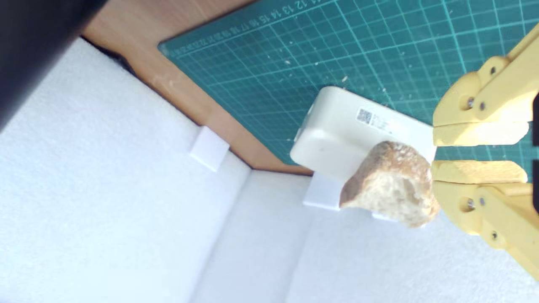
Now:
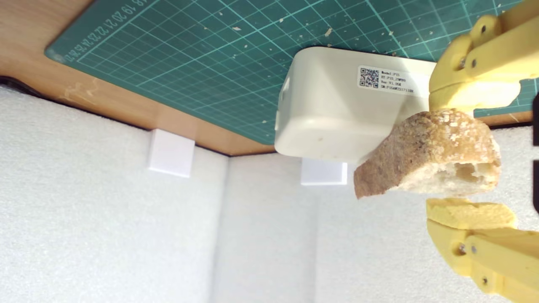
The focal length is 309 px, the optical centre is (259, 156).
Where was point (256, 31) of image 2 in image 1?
[299, 66]
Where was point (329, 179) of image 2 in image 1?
[326, 202]
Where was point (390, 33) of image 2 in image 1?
[384, 89]
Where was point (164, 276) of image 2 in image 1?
[171, 244]
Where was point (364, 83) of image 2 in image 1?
[360, 118]
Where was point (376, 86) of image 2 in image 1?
[368, 122]
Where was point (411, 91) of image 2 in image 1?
[390, 132]
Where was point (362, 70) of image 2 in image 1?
[361, 109]
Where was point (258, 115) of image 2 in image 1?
[285, 133]
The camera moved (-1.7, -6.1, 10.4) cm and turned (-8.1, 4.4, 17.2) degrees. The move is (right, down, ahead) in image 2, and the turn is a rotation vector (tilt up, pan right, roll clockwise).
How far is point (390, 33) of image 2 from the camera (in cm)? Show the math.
Match in image 1: (384, 89)
Lens distortion: small
With the camera's turn undone = (384, 89) rotated by (8.1, -4.4, -17.2) degrees = (331, 13)
Shift in x = 331 − 390 = -59 px
Pixels from centre = 331 − 259 = 72 px
Depth = (focal length × move right − pixels from centre × move ahead) / shift = (309 × (-1.7) − 72 × 10.4) / (-59) = (-525.3 − 748.8) / (-59) = -1274.1 / (-59) = 21.6 cm
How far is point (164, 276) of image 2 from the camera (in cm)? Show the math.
Match in image 1: (171, 244)
Lens distortion: small
With the camera's turn undone = (171, 244) rotated by (8.1, -4.4, -17.2) degrees = (172, 225)
Shift in y = 225 − 276 = -51 px
Pixels from centre = 225 − 156 = 69 px
Depth = (focal length × move down − pixels from centre × move ahead) / shift = (309 × (-6.1) − 69 × 10.4) / (-51) = (-1884.9 − 717.6) / (-51) = -2602.5 / (-51) = 51.0 cm
